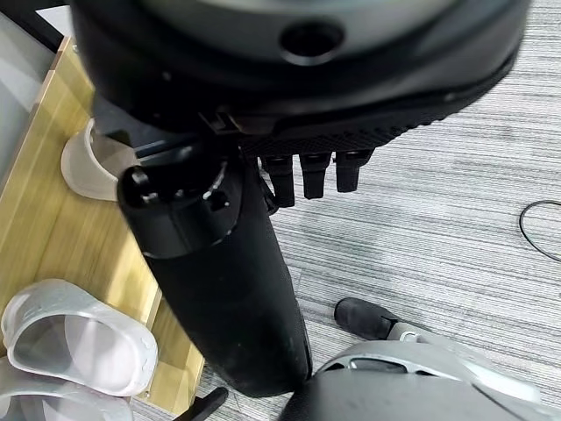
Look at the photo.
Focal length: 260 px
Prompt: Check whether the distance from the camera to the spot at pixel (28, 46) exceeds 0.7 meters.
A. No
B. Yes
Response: A.

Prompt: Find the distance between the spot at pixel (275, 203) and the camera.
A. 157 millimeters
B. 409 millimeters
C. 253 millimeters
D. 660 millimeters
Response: A.

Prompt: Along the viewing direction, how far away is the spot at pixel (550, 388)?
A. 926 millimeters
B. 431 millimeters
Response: B.

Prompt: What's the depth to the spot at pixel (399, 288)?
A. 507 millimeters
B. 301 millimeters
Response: A.

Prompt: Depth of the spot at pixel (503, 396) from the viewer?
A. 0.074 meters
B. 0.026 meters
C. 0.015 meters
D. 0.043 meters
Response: A.

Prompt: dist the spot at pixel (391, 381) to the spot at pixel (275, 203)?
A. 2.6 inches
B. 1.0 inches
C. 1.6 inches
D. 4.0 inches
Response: D.

